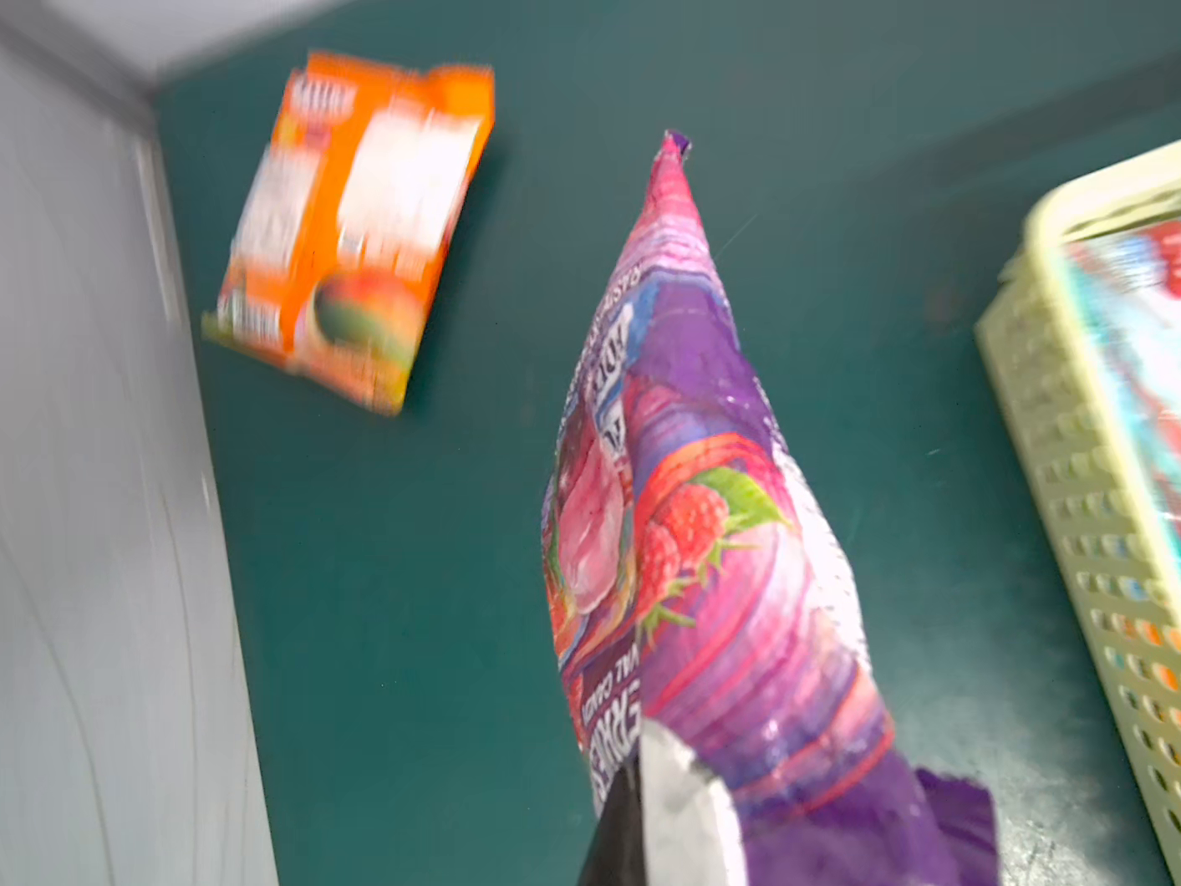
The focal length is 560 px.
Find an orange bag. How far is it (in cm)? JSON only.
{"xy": [379, 137], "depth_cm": 31.1}
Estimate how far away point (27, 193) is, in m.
0.31
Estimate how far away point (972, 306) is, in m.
0.27
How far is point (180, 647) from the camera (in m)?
0.31
